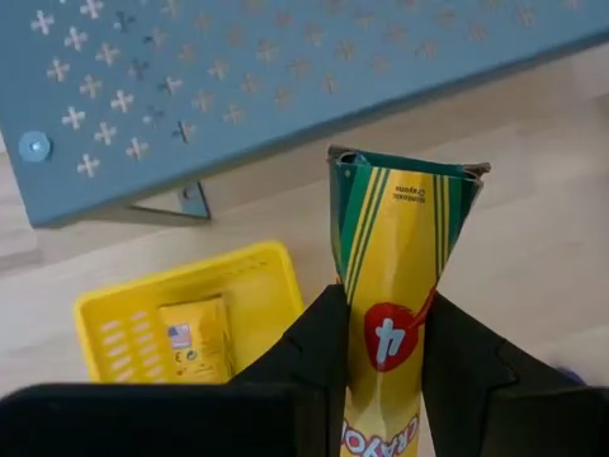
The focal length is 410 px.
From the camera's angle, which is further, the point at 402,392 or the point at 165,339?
the point at 165,339

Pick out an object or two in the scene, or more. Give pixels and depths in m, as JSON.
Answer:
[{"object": "yellow-and-green packet", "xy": [396, 241], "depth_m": 0.078}]

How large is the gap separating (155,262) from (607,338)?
1.065 feet

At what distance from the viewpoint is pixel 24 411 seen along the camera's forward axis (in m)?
0.038

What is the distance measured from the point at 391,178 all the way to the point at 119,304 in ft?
0.656

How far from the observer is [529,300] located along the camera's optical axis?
28.1cm

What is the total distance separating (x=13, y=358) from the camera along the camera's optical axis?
28.1 centimetres

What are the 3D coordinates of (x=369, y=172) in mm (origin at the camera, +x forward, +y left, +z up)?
(78, -13, 11)

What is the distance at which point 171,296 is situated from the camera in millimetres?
253

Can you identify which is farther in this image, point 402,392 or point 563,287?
point 563,287

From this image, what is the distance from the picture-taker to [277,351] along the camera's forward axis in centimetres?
7.0

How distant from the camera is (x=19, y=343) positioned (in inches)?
11.09

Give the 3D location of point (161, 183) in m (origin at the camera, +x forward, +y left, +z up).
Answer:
(0.143, 0.048, 0.015)

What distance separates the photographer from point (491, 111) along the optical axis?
0.935 feet

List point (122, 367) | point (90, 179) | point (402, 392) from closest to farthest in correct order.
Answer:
1. point (402, 392)
2. point (90, 179)
3. point (122, 367)

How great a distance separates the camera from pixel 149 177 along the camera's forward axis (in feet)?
0.464

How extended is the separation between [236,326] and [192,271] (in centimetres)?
6.4
